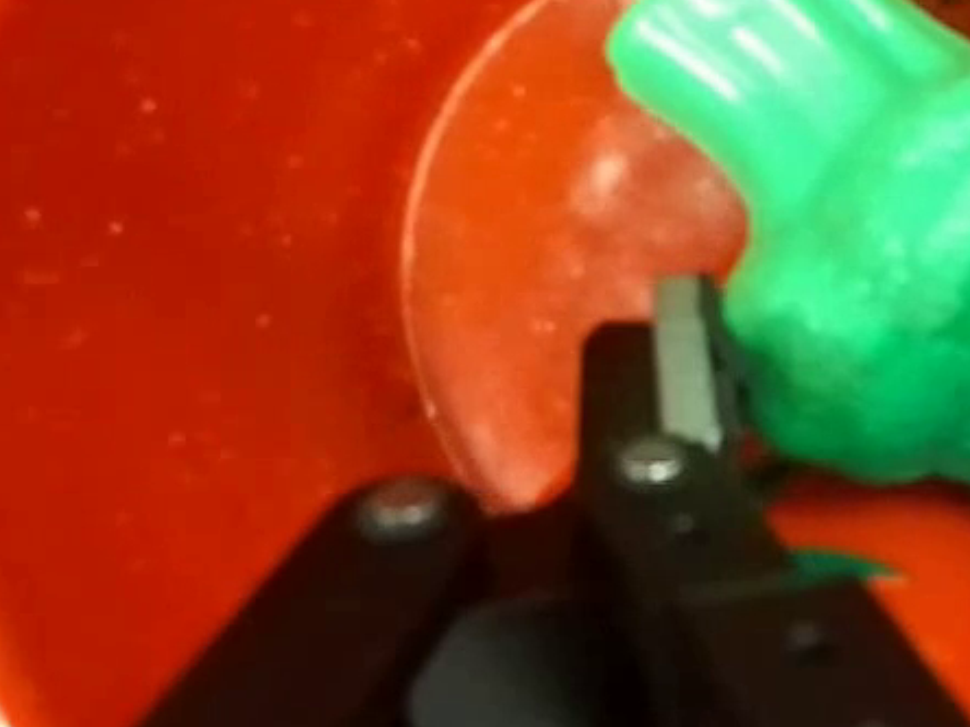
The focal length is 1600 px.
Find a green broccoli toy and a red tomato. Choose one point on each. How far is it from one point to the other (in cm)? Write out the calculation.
Green broccoli toy: pixel (964, 177), depth ≈ 14.5 cm
Red tomato: pixel (859, 527), depth ≈ 15.7 cm
Difference in the image plane ≈ 3.5 cm
Depth difference = 15.7 - 14.5 = 1.2 cm
Total distance = √(difference in the image plane² + depth difference²) = √(3.5² + 1.2²) = 3.7 cm
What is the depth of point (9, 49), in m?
0.16
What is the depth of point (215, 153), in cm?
18.3
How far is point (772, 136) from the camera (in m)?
0.16
